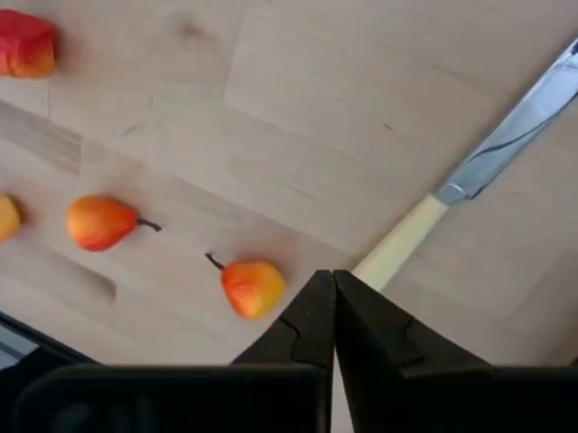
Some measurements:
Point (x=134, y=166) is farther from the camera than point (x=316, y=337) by 5.6 in.
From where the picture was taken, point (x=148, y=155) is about 8.0 in away.
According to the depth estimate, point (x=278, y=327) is 2.8 in from the camera.
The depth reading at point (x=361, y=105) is 6.2 in.
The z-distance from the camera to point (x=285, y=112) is 6.7 in.
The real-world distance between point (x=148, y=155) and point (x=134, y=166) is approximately 0.5 in.
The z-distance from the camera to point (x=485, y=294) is 7.0 in.
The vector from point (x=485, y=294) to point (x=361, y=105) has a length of 4.0 in.
